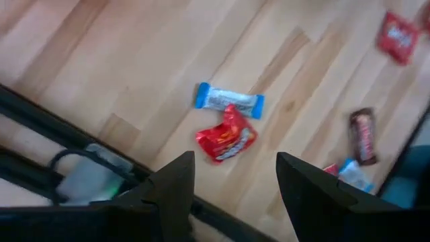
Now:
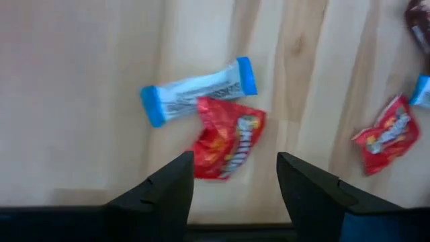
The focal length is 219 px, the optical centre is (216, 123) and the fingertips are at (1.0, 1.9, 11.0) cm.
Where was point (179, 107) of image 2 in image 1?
[216, 102]
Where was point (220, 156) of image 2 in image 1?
[226, 142]
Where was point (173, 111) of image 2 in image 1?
[211, 103]
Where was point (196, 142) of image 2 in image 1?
[214, 128]
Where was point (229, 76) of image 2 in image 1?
[250, 100]
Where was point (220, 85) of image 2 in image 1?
[243, 102]
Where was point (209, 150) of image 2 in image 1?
[221, 135]
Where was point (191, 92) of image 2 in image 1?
[227, 97]
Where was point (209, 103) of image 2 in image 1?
[233, 109]
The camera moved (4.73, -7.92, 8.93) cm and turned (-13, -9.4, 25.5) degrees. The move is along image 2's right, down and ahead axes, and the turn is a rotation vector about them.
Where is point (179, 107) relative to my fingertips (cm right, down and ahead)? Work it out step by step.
In image 1: (216, 102)
Lens distortion: small
With the camera's turn undone = (216, 102) rotated by (13, 9.4, -25.5) degrees = (231, 45)
Disparity in y = 45 - 107 = -62 px
Pixels from centre = 45 - 123 = -78 px
Depth = (focal length * move down - pixels from centre * move ahead) / disparity = (219 * (-7.92) - (-78) * 8.93) / (-62) = (-1734.48 - (-696.54)) / (-62) = -1037.94 / (-62) = 16.7 cm
Right of the camera = (x - centre x) * depth / focal length = (179 - 216) * 16.7 / 219 = -2.8 cm
Down from the camera = (y - centre y) * depth / focal length = (107 - 123) * 16.7 / 219 = -1.2 cm
From the fingertips = (right, down, depth) - fingertips = (-2.8, -1.2, 16.7) - (1.0, 1.9, 11.0) = (-3.8, -3.1, 5.7) cm
Is that point where the fingertips would close? no
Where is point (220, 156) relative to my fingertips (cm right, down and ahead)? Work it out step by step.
In image 1: (226, 142)
Lens distortion: small
With the camera's turn undone = (226, 142) rotated by (13, 9.4, -25.5) degrees = (258, 79)
Disparity in y = 79 - 156 = -77 px
Pixels from centre = 79 - 123 = -44 px
Depth = (focal length * move down - pixels from centre * move ahead) / disparity = (219 * (-7.92) - (-44) * 8.93) / (-77) = (-1734.48 - (-392.92)) / (-77) = -1341.56 / (-77) = 17.4 cm
Right of the camera = (x - centre x) * depth / focal length = (220 - 216) * 17.4 / 219 = 0.3 cm
Down from the camera = (y - centre y) * depth / focal length = (156 - 123) * 17.4 / 219 = 2.6 cm
From the fingertips = (right, down, depth) - fingertips = (0.3, 2.6, 17.4) - (1.0, 1.9, 11.0) = (-0.7, 0.7, 6.4) cm
Is that point where the fingertips would close? no
